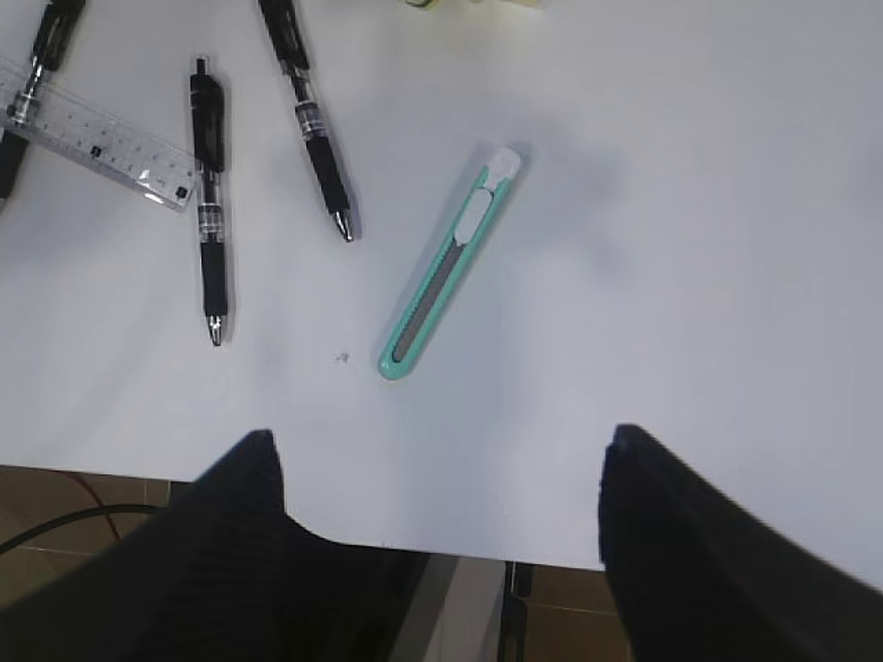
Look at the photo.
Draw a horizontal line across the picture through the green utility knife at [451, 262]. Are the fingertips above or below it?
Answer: below
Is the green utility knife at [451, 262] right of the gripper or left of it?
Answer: right
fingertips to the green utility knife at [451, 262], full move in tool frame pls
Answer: 1.1 centimetres right; 4.5 centimetres down; 21.1 centimetres forward
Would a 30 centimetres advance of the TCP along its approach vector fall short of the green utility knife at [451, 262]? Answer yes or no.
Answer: no
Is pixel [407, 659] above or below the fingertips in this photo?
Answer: below
